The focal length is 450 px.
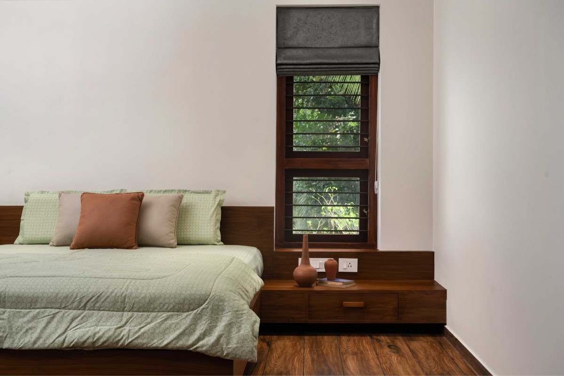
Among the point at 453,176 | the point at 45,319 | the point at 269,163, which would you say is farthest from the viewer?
the point at 269,163

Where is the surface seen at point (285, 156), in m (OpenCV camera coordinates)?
(0.03, -0.23, 3.28)

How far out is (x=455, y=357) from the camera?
2400 mm

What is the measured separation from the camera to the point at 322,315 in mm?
2768

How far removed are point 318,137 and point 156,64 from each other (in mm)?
1275

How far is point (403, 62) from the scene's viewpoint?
313 centimetres

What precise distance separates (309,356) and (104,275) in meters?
1.17

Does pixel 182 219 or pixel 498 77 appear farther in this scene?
pixel 182 219

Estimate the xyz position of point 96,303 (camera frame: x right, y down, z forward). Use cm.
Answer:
(-69, 43, 167)

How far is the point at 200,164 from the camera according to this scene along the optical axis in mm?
3178

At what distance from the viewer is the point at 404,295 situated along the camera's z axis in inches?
109

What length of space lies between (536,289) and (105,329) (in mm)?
1583

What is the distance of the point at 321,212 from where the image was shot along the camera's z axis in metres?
3.25

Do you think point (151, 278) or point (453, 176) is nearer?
point (151, 278)

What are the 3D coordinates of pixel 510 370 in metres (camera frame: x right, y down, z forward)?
(0.95, 0.76, 1.87)

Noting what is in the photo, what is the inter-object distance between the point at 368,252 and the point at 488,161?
1.18 m

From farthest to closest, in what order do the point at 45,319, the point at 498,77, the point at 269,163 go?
the point at 269,163
the point at 498,77
the point at 45,319

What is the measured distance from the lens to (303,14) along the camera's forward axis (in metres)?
3.21

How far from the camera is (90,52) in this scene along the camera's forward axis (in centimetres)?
322

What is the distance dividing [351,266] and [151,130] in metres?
1.69

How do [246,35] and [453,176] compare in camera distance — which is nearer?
[453,176]

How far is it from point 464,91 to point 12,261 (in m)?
2.46

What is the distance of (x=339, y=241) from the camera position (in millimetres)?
3260
